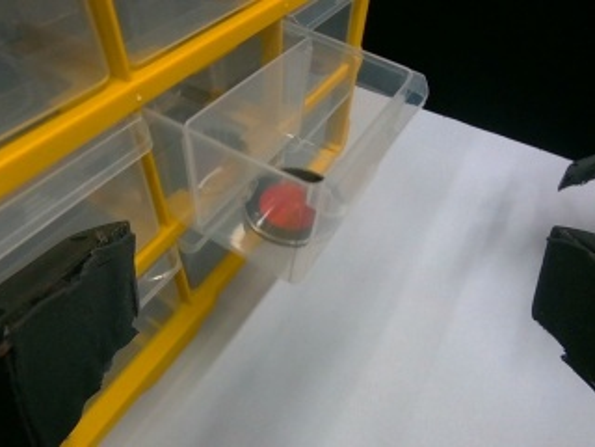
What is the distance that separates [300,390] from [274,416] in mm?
27

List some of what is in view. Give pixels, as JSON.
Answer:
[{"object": "opened drawer", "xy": [294, 176]}]

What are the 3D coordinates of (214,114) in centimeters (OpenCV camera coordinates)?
(-4.0, -5.3, 19.4)

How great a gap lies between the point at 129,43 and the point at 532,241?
41.0 centimetres

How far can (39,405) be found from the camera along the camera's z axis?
0.060m

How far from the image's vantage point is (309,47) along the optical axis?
247 mm

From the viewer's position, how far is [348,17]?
34.1 cm

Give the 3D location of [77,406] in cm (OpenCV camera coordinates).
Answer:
(-3.8, 3.2, 6.9)

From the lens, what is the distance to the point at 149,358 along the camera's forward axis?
282mm

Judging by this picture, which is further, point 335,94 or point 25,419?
point 335,94

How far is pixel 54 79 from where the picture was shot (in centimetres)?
14.8

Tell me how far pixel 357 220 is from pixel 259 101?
0.217m

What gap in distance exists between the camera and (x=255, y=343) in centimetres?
32.2

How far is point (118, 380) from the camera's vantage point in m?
0.270

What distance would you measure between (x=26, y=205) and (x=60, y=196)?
0.012 m

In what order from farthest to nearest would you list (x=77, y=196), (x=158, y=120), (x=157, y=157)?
1. (x=157, y=157)
2. (x=158, y=120)
3. (x=77, y=196)

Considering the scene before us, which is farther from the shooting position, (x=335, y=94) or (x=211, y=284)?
(x=211, y=284)

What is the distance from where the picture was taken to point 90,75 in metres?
0.160
